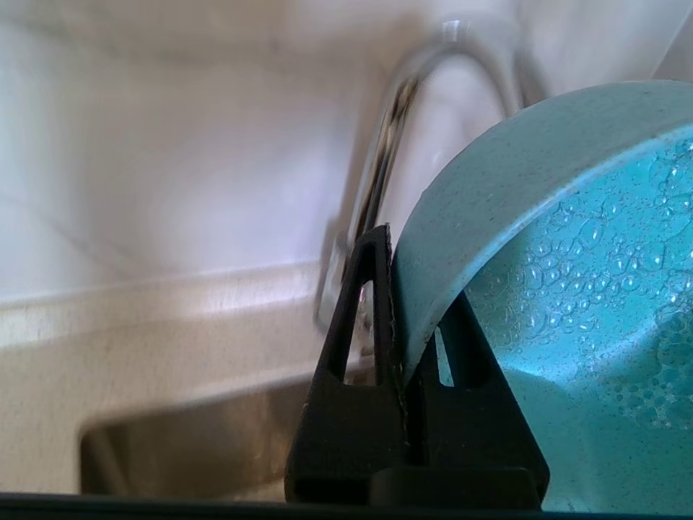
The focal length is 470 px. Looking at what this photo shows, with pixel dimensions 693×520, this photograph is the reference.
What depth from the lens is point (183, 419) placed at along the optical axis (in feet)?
1.391

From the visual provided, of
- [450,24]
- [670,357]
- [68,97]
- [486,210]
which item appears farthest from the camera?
[450,24]

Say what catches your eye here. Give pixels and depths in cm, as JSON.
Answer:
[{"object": "small teal-blue bowl", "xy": [606, 289], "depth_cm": 14.4}]

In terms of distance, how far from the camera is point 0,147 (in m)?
0.342

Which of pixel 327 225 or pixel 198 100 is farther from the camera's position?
pixel 327 225

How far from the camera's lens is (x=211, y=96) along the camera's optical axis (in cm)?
38.2

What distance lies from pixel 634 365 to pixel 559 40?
17.60 inches

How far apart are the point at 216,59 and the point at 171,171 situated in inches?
3.97

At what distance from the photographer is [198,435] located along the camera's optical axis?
17.38 inches

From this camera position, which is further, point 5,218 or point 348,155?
point 348,155

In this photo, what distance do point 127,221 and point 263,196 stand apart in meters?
0.123

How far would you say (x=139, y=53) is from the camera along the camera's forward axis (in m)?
0.344

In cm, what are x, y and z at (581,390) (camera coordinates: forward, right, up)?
(15.0, 7.6, -4.2)

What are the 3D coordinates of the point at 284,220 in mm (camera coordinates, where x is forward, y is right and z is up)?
(477, -63, 40)

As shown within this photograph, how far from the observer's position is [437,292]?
85mm

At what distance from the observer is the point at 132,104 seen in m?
0.361

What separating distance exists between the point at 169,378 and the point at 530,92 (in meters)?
0.467

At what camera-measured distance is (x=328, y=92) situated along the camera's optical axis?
0.419 metres
